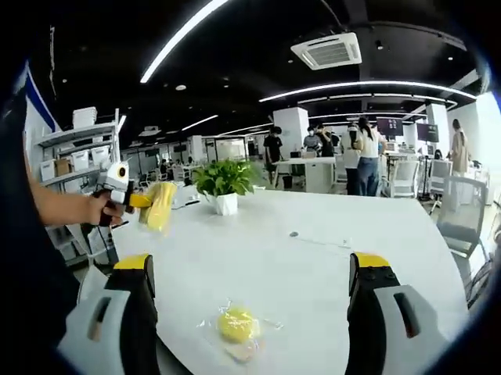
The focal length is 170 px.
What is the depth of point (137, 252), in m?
0.555
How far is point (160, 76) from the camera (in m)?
2.323
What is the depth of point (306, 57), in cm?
172.1
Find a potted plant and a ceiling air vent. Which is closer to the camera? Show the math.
Potted plant: pixel (221, 180), depth ~ 82.2 cm
Ceiling air vent: pixel (326, 55), depth ~ 159.0 cm
Comparison: 82.2 < 159.0
Closer: potted plant
